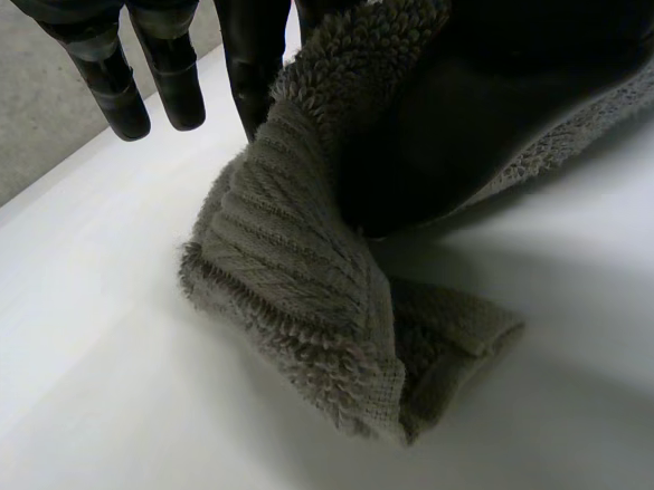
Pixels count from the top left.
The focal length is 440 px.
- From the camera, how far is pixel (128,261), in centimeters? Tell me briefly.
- Depth: 36.0 centimeters.
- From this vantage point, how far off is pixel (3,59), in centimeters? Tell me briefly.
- I'd say 57.6 centimeters.
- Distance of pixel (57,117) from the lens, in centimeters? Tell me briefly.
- 62.7 centimeters, roughly.
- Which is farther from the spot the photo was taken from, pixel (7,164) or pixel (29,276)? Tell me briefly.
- Pixel (7,164), it's more distant.
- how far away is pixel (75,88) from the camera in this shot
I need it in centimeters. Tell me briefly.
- Looks like 64.0 centimeters.
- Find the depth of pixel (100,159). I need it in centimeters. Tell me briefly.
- It's roughly 57.1 centimeters from the lens.
